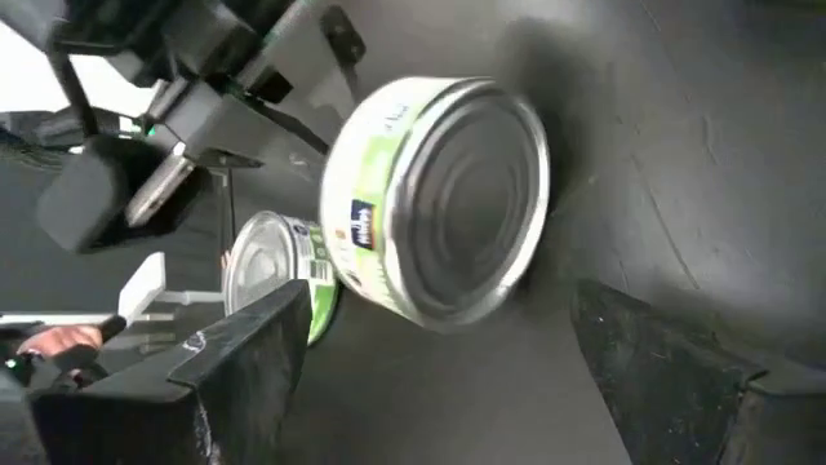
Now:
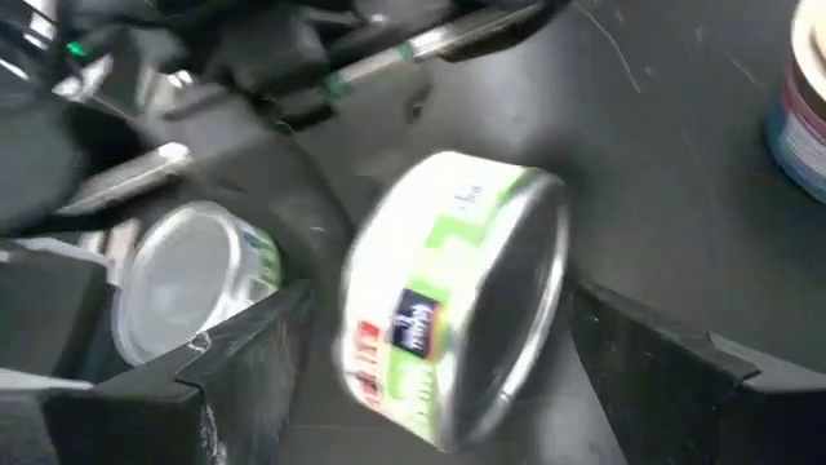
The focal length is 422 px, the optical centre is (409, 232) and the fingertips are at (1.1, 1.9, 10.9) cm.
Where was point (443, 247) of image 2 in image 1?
[374, 161]
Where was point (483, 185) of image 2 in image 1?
[408, 104]
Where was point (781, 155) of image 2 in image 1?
out of view
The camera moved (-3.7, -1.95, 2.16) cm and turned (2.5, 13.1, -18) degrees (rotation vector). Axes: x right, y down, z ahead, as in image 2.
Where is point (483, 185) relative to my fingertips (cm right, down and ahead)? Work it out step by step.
Match in image 1: (408, 104)
Lens distortion: small
Without the rotation = (408, 104) rotated by (-2.5, -13.1, 18) degrees = (350, 113)
Shift in x = 350 − 483 = -133 px
Pixels from centre = 350 − 409 = -59 px
Depth = (focal length × move right − pixels from centre × move ahead) ÷ shift = (422 × (-3.7) − (-59) × 2.16) ÷ (-133) = (-1561.4 − (-127.44)) ÷ (-133) = -1433.96 ÷ (-133) = 10.8 cm
Right of the camera = (x − centre x) × depth ÷ focal length = (483 − 409) × 10.8 ÷ 422 = 1.9 cm
Down from the camera = (y − centre y) × depth ÷ focal length = (185 − 232) × 10.8 ÷ 422 = -1.2 cm
Offset = (right, down, depth) − fingertips = (1.9, -1.2, 10.8) − (1.1, 1.9, 10.9) = (0.8, -3.1, -0.1) cm
Between the fingers? no
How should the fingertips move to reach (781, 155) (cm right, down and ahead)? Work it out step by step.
Match in image 1: out of view, so can't triangulate
Depth by eye ≈ 14.2 cm
Right of the camera ≈ 12.7 cm
Down from the camera ≈ -2.6 cm
Offset = (right, down, depth) − fingertips = (12.7, -2.6, 14.2) − (1.1, 1.9, 10.9) = (11.6, -4.5, 3.3) cm
Between the fingers? no
